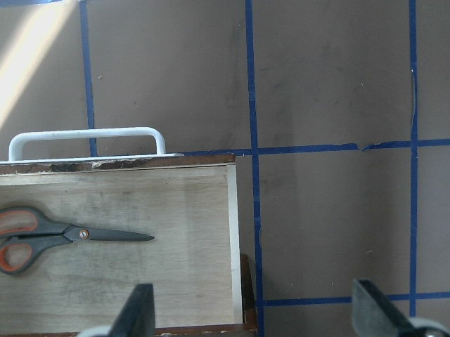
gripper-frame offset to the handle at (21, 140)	232 mm to the left, 70 mm up, 193 mm forward
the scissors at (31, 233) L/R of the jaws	left
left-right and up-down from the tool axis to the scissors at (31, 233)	239 mm to the left, 39 mm down
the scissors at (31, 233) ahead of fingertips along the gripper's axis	212 mm
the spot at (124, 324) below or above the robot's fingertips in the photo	below
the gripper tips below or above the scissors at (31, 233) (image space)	below
